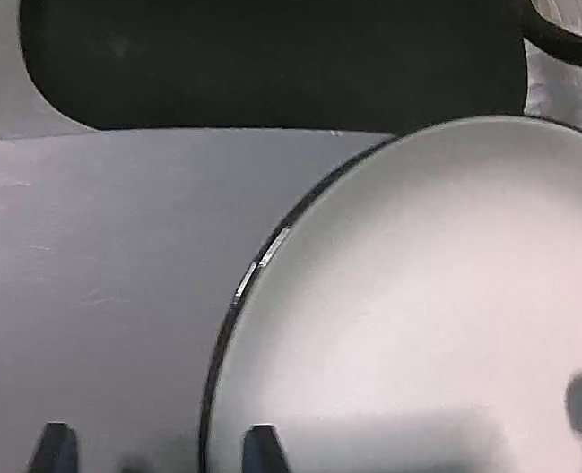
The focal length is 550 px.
how far away is pixel (65,290) from the camera in this shot
Answer in meters. Round it. Format: JSON
Answer:
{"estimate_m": 0.15}
how far away is pixel (273,251) from the camera in this shot
Answer in meters. Round it. Format: JSON
Answer:
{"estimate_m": 0.12}
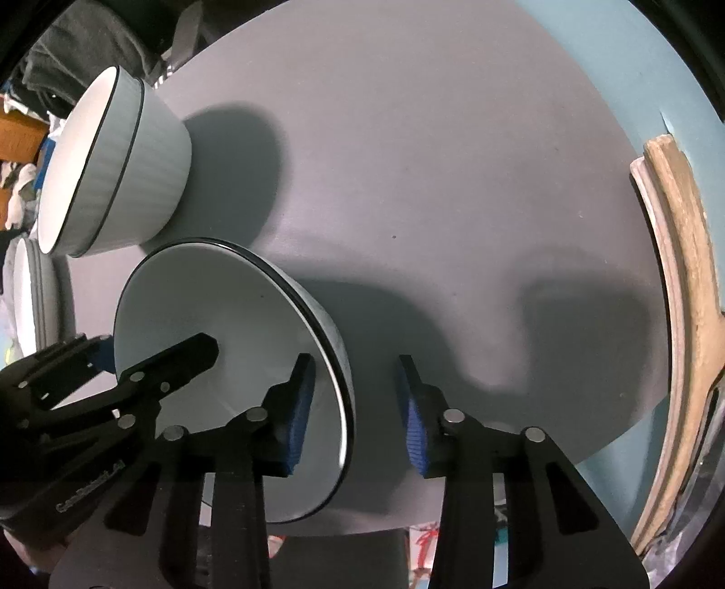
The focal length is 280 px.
how far away is pixel (435,130) from the camera in this shot
Answer in meters. Round it. Format: JSON
Answer:
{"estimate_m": 0.11}
how far away is pixel (368,476) from the camera in this shot
Answer in meters. Round it. Format: JSON
Answer:
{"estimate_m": 0.13}
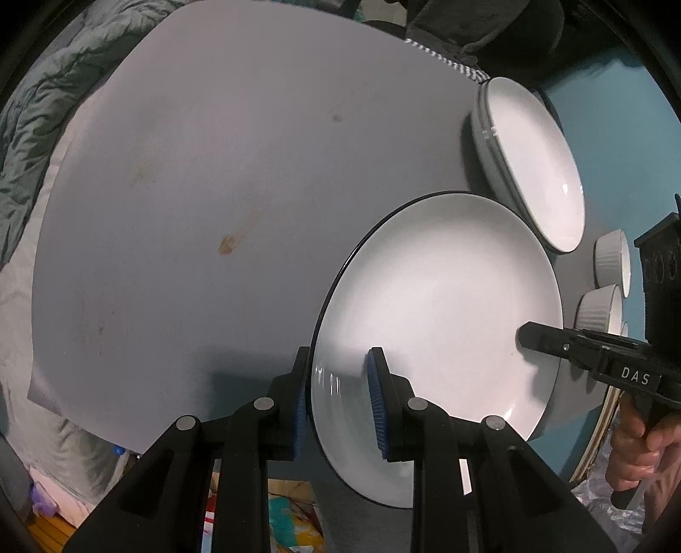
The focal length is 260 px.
how far away is pixel (365,221) from the camera in this shot
Answer in meters. Round it. Format: JSON
Answer:
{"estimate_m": 0.15}
how far away is pixel (431,332) from the camera in this shot
Answer in meters. Round it. Format: JSON
Answer:
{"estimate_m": 0.13}
